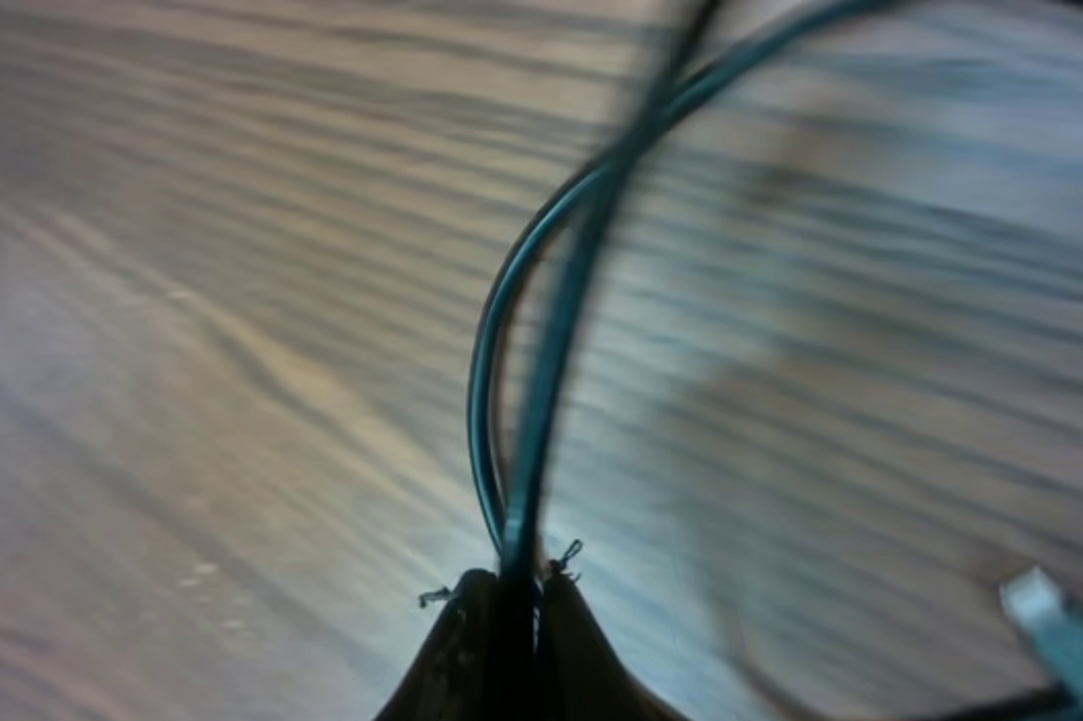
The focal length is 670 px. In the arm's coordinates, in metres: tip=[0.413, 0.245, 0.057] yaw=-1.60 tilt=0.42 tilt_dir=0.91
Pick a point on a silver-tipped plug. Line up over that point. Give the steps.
Silver-tipped plug: pixel (1071, 644)
Going straight down, the gripper lands at: (627, 470)
Gap right in the picture ≈ 0.087 m
Gap up in the picture ≈ -0.022 m
Picture right, in the arm's axes = (cos(yaw), sin(yaw)) = (cos(-1.60), sin(-1.60)) = (-0.029, -1.000)
Picture up, in the arm's axes = (-sin(yaw), cos(yaw)) = (1.000, -0.029)
Move = gap right × picture right + gap up × picture up = 0.087 × (-0.029, -1.000) + (-0.022) × (1.000, -0.029) = (-0.025, -0.086) m
Goal = tip + move = (0.413, 0.245) + (-0.025, -0.086) = (0.388, 0.159) m
Length of the move = √((-0.025)² + (-0.086)²) = 0.090 m
Lined up before moving (within 0.02 m)? 0.090 ≥ 0.02, so no
